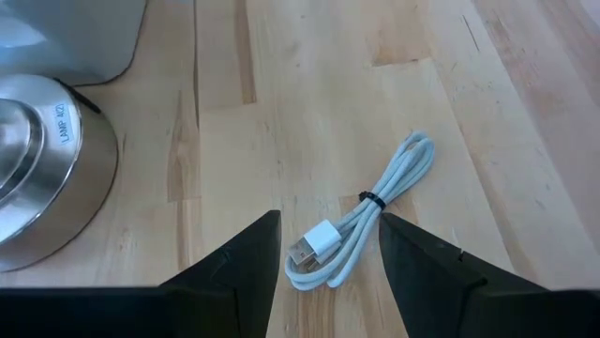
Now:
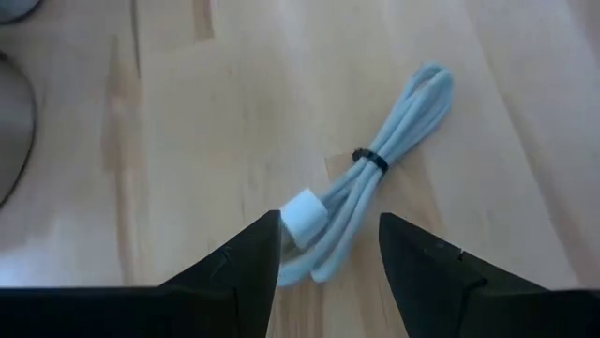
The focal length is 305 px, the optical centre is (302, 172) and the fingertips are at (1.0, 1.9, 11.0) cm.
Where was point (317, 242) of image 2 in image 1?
[332, 259]
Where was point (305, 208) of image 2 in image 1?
[323, 233]
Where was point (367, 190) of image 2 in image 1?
[370, 222]
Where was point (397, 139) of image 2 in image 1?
[392, 186]
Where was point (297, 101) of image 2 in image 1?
[318, 154]
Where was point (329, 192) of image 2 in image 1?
[342, 223]
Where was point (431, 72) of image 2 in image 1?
[417, 138]
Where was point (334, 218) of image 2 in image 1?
[345, 242]
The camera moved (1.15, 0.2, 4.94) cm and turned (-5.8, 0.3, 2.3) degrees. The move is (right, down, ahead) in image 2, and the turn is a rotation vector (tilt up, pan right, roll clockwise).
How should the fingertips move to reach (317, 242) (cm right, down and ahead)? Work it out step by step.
In image 1: (332, 259)
Lens distortion: small
Without the rotation = (332, 259) rotated by (5.8, -0.3, -2.3) degrees = (332, 225)
Shift in y = 225 - 242 = -17 px
Pixels from centre = 225 - 172 = 53 px
Depth = (focal length * move down - pixels from centre * move ahead) / shift = (305 * 0.2 - 53 * 4.94) / (-17) = (61 - 261.82) / (-17) = -200.82 / (-17) = 11.8 cm
Right of the camera = (x - centre x) * depth / focal length = (317 - 302) * 11.8 / 305 = 0.6 cm
Down from the camera = (y - centre y) * depth / focal length = (242 - 172) * 11.8 / 305 = 2.7 cm
From the fingertips = (right, down, depth) - fingertips = (0.6, 2.7, 11.8) - (1.0, 1.9, 11.0) = (-0.4, 0.8, 0.8) cm
Would the fingertips close on that exact spot? maybe
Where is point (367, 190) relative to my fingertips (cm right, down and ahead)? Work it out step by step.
In image 1: (370, 222)
Lens distortion: small
Without the rotation = (370, 222) rotated by (5.8, -0.3, -2.3) degrees = (369, 188)
Shift in x = 369 - 367 = 2 px, too small to triangulate
Depth: about 13.0 cm
Right of the camera = (x - centre x) * depth / focal length = (367 - 302) * 13.0 / 305 = 2.8 cm
Down from the camera = (y - centre y) * depth / focal length = (190 - 172) * 13.0 / 305 = 0.8 cm
From the fingertips = (right, down, depth) - fingertips = (2.8, 0.8, 13.0) - (1.0, 1.9, 11.0) = (1.8, -1.1, 2.0) cm
Would the fingertips close on that exact spot? no
